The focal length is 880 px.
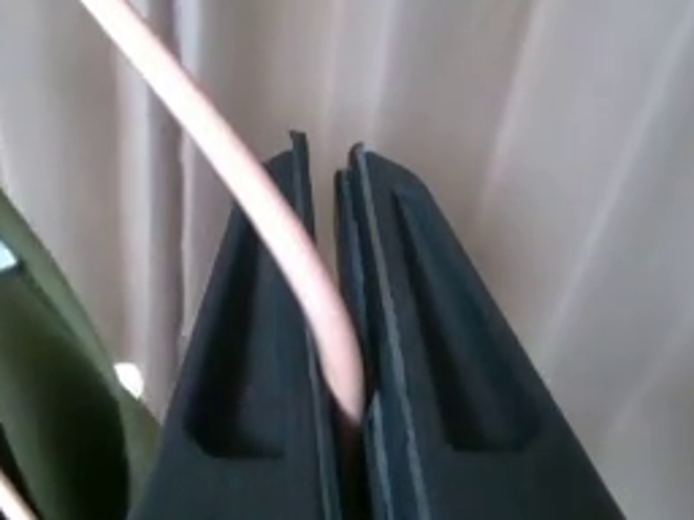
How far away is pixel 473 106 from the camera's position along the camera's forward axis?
2.139ft

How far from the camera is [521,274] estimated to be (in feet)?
2.476

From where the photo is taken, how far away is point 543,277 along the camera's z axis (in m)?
0.744

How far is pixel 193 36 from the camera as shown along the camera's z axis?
69.9 centimetres

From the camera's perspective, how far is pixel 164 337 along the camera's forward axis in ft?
3.452

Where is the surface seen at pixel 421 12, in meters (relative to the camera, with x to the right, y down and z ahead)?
(0.050, -0.170, 0.608)

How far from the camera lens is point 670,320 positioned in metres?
0.726

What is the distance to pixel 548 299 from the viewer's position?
756mm

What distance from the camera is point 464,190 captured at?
0.716 m

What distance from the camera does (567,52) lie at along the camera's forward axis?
1.934 feet
